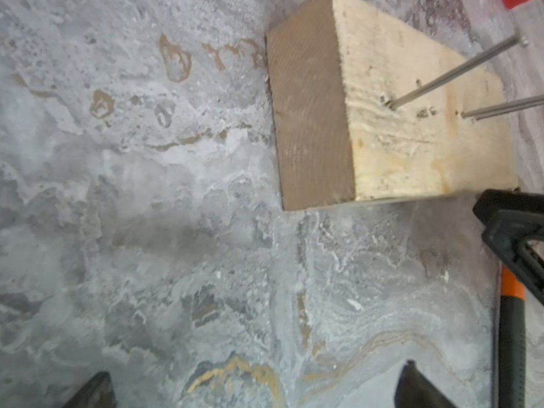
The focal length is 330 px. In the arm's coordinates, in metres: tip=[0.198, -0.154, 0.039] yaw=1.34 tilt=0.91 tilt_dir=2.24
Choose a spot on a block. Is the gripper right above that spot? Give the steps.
Block: pixel (358, 152)
Where the gripper would land: (204, 359)
Offset right in the picture ~ 0.041 m
Offset up in the picture ~ 0.069 m
Picture right, in the arm's axes = (cos(yaw), sin(yaw)) = (cos(1.34), sin(1.34)) = (0.229, 0.973)
Picture up, in the arm's axes = (-sin(yaw), cos(yaw)) = (-0.973, 0.229)
Move = offset right * picture right + offset up * picture up = 0.041 * (0.229, 0.973) + 0.069 * (-0.973, 0.229) = (-0.058, 0.056) m
New position = tip + move = (0.198, -0.154) + (-0.058, 0.056) = (0.140, -0.098) m
Distance to move = sqrt((-0.058)**2 + 0.056**2) = 0.081 m
Lined up (within 0.02 m)? 0.081 >= 0.02, so no
